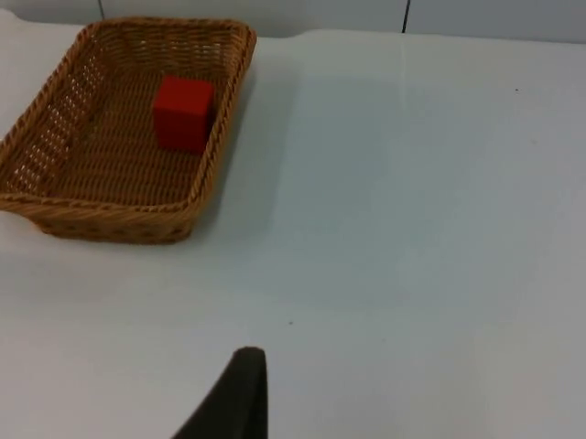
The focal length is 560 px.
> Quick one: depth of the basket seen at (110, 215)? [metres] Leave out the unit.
0.432
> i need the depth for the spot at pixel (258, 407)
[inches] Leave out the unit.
3.5
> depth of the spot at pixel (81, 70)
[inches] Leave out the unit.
23.1
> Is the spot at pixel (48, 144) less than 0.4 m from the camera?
no
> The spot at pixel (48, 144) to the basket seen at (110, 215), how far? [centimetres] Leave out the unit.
14.7
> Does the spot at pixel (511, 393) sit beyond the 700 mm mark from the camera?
no
